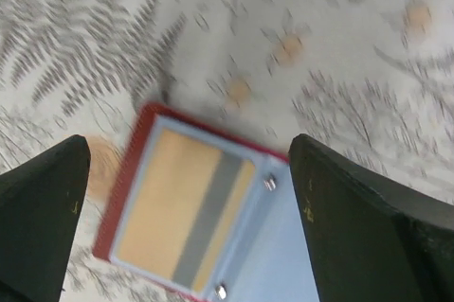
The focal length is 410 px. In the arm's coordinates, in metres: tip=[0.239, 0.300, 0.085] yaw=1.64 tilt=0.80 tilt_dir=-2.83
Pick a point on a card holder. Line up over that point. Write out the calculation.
Card holder: at (202, 230)
Spot straight below the gripper: (224, 112)
Error right in the image ≈ -0.013 m
Error up in the image ≈ -0.068 m
Image right, in the arm's axes = (cos(yaw), sin(yaw)) = (cos(1.64), sin(1.64)) = (-0.069, 0.998)
Image up, in the arm's axes = (-sin(yaw), cos(yaw)) = (-0.998, -0.069)
Move = error right × image right + error up × image up = -0.013 × (-0.069, 0.998) + (-0.068) × (-0.998, -0.069) = (0.069, -0.008) m
Goal = tip + move = (0.239, 0.300) + (0.069, -0.008) = (0.308, 0.292) m
Distance to move = √(0.069² + (-0.008)²) = 0.069 m
Already lined up (within 0.02 m)? 0.069 ≥ 0.02, so no
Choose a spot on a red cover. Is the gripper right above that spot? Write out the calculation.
Red cover: at (154, 110)
Spot straight below the gripper: (224, 112)
Error right in the image ≈ -0.040 m
Error up in the image ≈ 0.001 m
Image right, in the arm's axes = (cos(yaw), sin(yaw)) = (cos(1.64), sin(1.64)) = (-0.069, 0.998)
Image up, in the arm's axes = (-sin(yaw), cos(yaw)) = (-0.998, -0.069)
Move = error right × image right + error up × image up = -0.040 × (-0.069, 0.998) + 0.001 × (-0.998, -0.069) = (0.002, -0.040) m
Goal = tip + move = (0.239, 0.300) + (0.002, -0.040) = (0.241, 0.260) m
Distance to move = √(0.002² + (-0.040)²) = 0.040 m
Lined up (within 0.02 m)? 0.040 ≥ 0.02, so no
